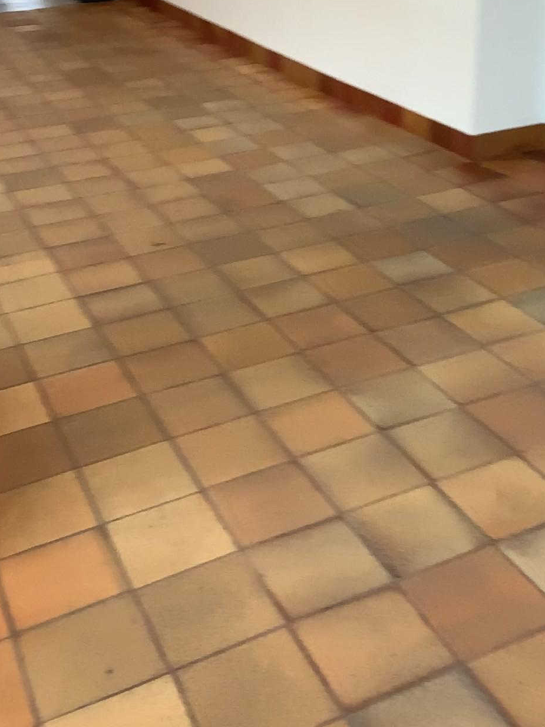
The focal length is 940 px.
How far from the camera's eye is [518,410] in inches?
101

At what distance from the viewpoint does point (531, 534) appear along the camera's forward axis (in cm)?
212

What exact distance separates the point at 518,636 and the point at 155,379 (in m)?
1.34

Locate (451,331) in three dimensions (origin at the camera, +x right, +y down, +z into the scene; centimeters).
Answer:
(57, -10, 296)

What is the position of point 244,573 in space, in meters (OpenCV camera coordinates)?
(-0.06, 0.46, 2.07)

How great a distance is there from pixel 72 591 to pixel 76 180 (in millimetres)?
2705

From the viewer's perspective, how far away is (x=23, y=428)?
262cm

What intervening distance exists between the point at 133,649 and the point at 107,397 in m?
0.97

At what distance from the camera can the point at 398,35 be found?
4.44 metres

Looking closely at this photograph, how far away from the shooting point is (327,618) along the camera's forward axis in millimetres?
1943

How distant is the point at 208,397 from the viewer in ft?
8.84

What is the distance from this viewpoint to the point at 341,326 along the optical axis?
3.02 m

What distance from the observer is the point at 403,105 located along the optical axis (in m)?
4.59

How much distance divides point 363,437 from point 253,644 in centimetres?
75

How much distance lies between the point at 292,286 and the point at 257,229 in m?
0.56

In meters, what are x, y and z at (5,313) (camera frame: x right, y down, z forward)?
(-0.91, -0.17, 3.23)

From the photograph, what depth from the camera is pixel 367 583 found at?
2026 millimetres

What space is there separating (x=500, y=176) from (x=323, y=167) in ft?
2.68
